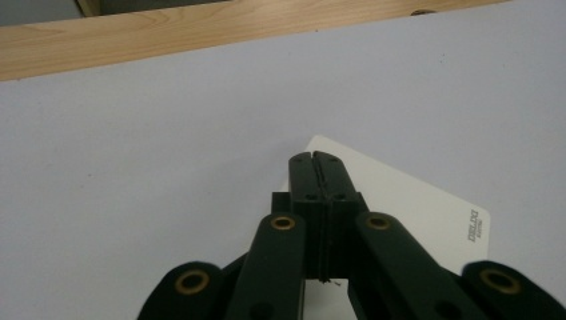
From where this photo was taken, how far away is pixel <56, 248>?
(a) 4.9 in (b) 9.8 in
a
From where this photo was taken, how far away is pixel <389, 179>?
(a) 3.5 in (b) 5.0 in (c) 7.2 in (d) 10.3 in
b
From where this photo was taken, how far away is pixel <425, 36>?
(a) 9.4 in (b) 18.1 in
a
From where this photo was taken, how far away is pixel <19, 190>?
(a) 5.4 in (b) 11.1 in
a
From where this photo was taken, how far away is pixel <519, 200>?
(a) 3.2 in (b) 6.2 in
b
